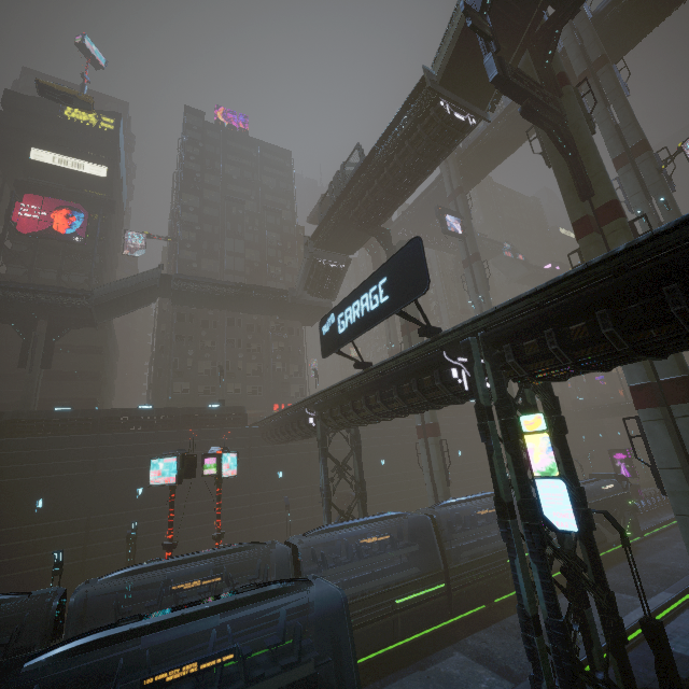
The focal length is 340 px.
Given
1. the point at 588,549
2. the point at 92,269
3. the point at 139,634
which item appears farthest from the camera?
the point at 92,269

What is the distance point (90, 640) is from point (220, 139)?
212 feet

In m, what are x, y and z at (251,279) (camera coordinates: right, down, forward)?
(-13.79, -9.64, 51.00)

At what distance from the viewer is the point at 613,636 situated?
10.1 metres

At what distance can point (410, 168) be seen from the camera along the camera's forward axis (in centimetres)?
2539

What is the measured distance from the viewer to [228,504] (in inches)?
1192

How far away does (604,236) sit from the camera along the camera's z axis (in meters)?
17.8

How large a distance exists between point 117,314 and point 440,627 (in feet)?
124

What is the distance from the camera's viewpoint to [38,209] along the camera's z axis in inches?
1513

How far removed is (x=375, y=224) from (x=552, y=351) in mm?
24739

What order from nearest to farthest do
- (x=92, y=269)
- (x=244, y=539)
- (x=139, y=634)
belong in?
1. (x=139, y=634)
2. (x=244, y=539)
3. (x=92, y=269)

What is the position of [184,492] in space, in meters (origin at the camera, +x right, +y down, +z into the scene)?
(-13.54, 12.53, 29.17)

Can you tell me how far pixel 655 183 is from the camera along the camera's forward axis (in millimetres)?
24359

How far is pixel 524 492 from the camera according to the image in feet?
33.8

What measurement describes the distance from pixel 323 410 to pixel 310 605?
33.0ft

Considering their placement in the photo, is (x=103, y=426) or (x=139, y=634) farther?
(x=103, y=426)

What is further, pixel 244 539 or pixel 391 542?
pixel 244 539

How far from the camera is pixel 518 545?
10453 millimetres

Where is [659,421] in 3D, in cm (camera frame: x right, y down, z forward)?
(1372, 335, 1501)

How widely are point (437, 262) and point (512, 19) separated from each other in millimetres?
51668

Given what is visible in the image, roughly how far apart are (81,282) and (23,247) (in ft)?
22.1

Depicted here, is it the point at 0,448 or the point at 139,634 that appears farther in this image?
the point at 0,448

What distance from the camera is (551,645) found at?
30.6ft
